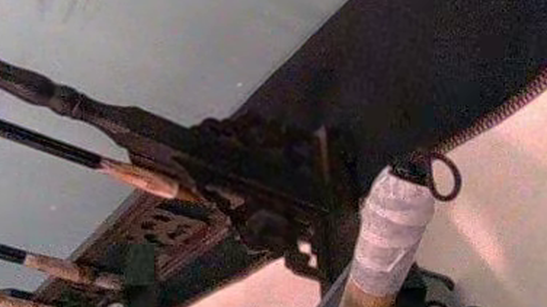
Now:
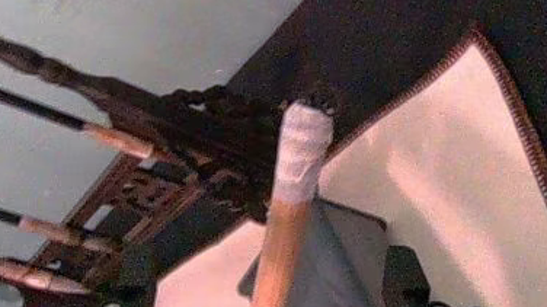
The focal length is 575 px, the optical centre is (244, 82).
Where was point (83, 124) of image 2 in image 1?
[99, 161]
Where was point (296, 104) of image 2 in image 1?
[387, 173]
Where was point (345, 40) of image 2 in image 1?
[389, 59]
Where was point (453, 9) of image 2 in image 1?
[527, 31]
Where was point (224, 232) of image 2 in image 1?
[248, 269]
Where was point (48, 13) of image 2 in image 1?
[56, 23]
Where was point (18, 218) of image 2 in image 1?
[22, 256]
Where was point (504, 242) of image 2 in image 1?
out of view
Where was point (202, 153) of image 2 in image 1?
[235, 193]
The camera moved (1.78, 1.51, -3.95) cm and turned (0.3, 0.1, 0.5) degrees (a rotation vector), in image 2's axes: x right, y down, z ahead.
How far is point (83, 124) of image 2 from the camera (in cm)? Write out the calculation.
In image 1: (99, 161)
Lens distortion: small
Without the rotation = (99, 161) rotated by (-0.3, -0.1, -0.5) degrees = (99, 165)
Parallax in y = 165 - 124 = 41 px
Pixels from centre = 165 - 82 = 83 px
Depth = (focal length * move down - pixels from centre * move ahead) / parallax = (575 * 1.51 - 83 * (-3.95)) / 41 = (868.25 - (-327.85)) / 41 = 1196.1 / 41 = 29.2 cm
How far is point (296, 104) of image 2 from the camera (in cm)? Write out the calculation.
In image 1: (387, 173)
Lens distortion: small
Without the rotation = (387, 173) rotated by (-0.3, -0.1, -0.5) degrees = (387, 175)
Parallax in x = 387 - 296 = 91 px
Pixels from centre = 387 - 244 = 143 px
Depth = (focal length * move right - pixels from centre * move ahead) / parallax = (575 * 1.78 - 143 * (-3.95)) / 91 = (1023.5 - (-564.85)) / 91 = 1588.35 / 91 = 17.5 cm
